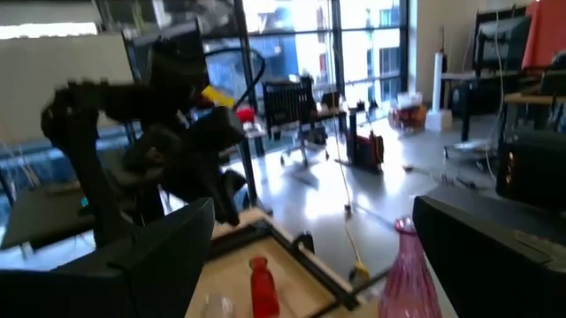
gripper advance needed to reach the tall pink vase (centimetres)	13
TCP centering move for the tall pink vase (centimetres; positive means right and up)	+12, -19
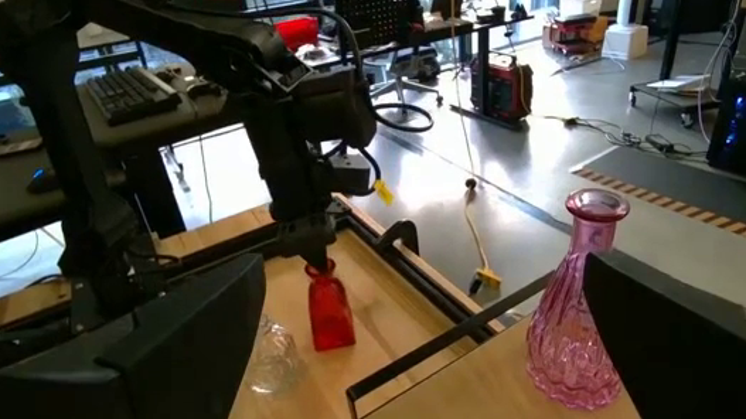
gripper advance needed to reach the tall pink vase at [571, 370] (centimetres)	14
TCP centering move for the tall pink vase (centimetres; use signs: + is right and up)	+11, -16
